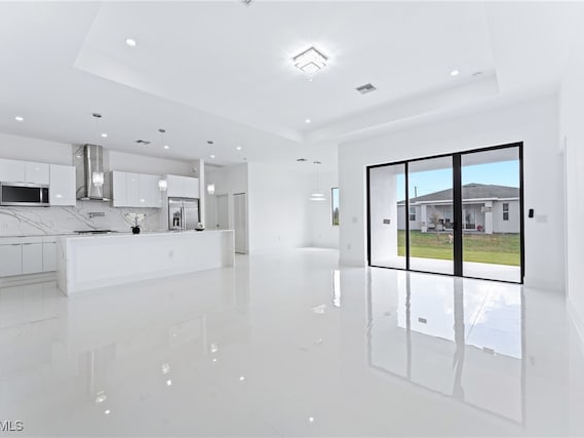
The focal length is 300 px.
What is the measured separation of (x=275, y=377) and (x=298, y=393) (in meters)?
0.24

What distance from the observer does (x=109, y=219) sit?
7.32m

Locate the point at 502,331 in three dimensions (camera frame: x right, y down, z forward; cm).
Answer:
(207, 112, 306)

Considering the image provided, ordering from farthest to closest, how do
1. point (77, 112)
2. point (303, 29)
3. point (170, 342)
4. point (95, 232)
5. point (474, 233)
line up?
point (95, 232), point (474, 233), point (77, 112), point (303, 29), point (170, 342)

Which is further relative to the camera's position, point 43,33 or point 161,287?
point 161,287

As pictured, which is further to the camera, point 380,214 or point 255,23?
point 380,214

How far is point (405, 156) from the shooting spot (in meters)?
6.28

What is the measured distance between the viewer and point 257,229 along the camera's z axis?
9726mm

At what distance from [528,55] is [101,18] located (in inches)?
183

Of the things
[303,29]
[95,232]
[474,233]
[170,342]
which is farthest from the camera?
[95,232]

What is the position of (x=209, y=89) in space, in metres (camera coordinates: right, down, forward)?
(-1.30, -2.03, 4.68)

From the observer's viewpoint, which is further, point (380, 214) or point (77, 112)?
point (380, 214)

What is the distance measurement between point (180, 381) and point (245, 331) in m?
0.97

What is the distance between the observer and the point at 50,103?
173 inches

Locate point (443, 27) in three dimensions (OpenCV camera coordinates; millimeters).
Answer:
(1624, -2061, 3305)

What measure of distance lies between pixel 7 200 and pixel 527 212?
9.15 meters

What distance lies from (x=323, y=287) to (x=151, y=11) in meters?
4.20

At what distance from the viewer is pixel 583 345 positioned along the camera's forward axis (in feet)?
8.92

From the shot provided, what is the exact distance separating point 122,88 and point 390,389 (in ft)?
15.1

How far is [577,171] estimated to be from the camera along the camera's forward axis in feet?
10.7

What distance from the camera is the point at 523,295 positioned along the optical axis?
14.3ft

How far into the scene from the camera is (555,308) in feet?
12.4

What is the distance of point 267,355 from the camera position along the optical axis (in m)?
2.47
